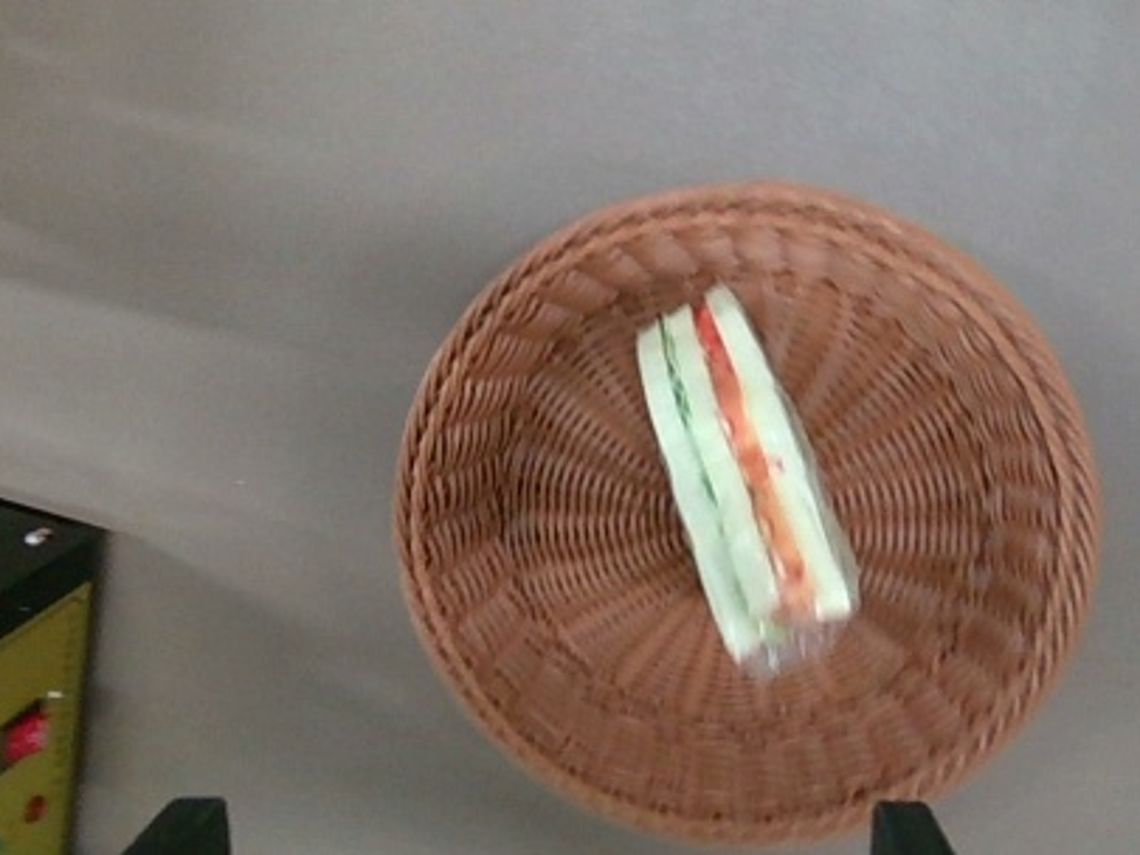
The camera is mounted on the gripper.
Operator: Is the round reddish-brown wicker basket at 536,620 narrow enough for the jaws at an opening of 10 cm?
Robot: nope
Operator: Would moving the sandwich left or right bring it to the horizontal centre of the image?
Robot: left
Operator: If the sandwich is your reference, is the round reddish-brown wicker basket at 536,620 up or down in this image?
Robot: down
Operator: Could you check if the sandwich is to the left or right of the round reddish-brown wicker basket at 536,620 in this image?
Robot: right
